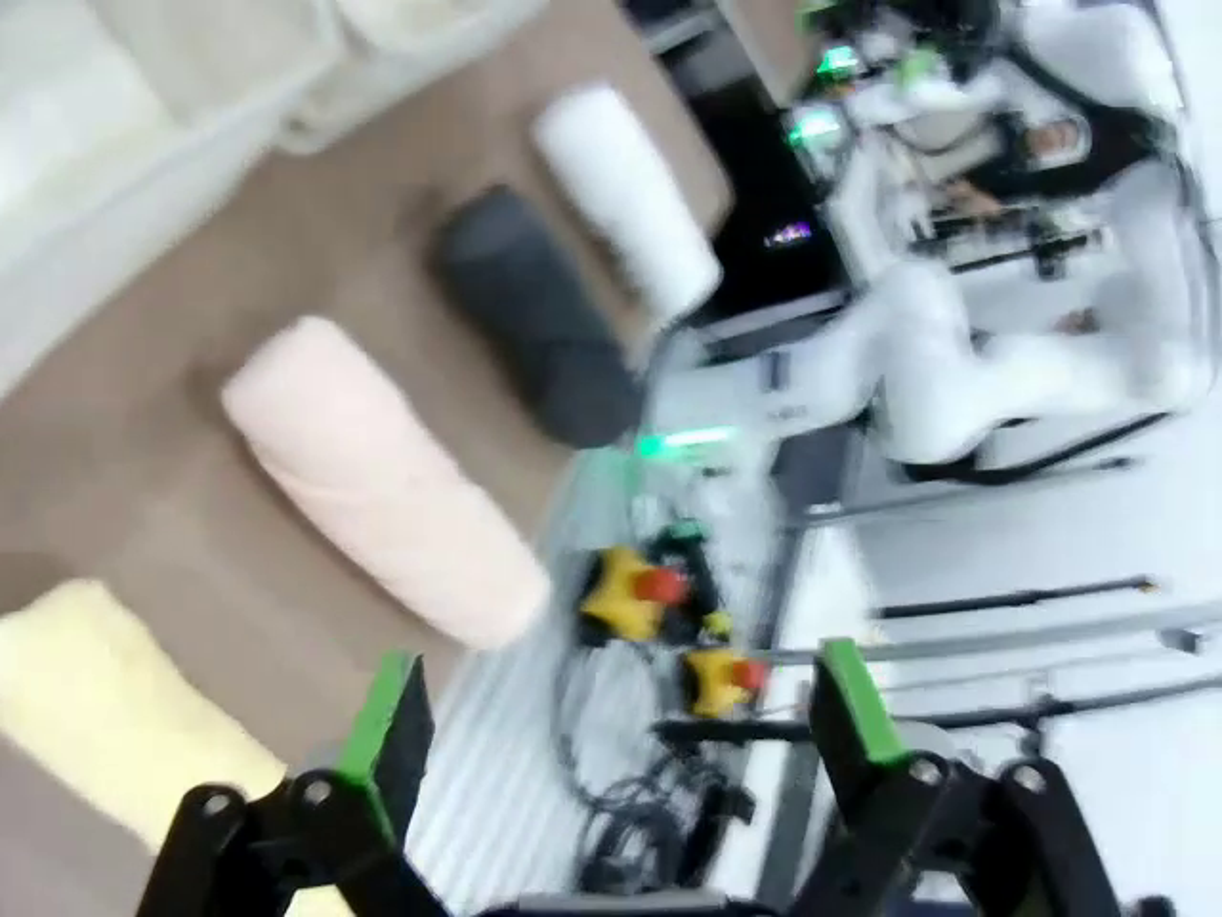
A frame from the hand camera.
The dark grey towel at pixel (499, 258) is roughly 73 mm across.
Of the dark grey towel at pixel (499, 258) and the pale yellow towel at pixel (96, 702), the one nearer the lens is the pale yellow towel.
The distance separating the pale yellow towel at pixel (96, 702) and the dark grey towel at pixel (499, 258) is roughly 339 mm.
